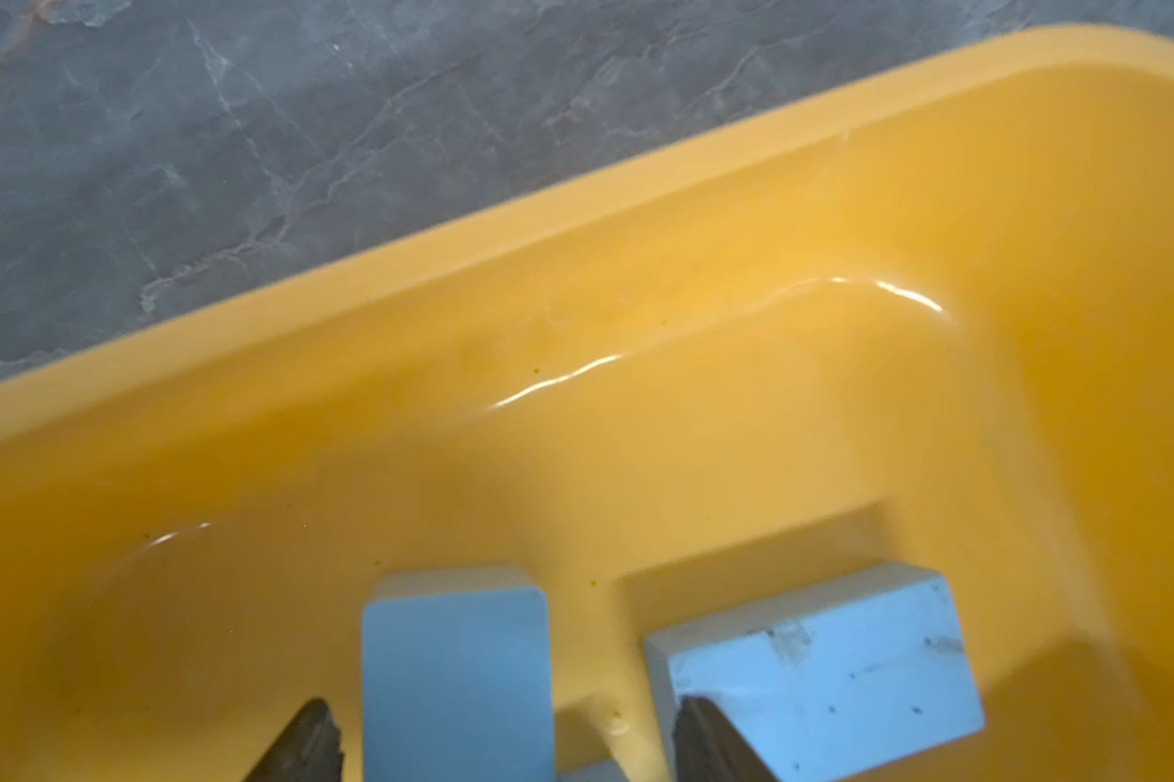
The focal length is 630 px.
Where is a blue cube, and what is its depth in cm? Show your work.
Position in the image: (453, 695)
Edge pixels: (362, 695), (552, 687)
Apparent size = √((552 - 362)² + (695 - 687)²) = 190 px
Actual size ≈ 3.0 cm
Depth = focal length · actual size / apparent size = 630 · 3.0 / 190 = 9.9 cm
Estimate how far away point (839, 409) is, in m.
0.143
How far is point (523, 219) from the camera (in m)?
0.076
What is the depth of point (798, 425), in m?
0.142
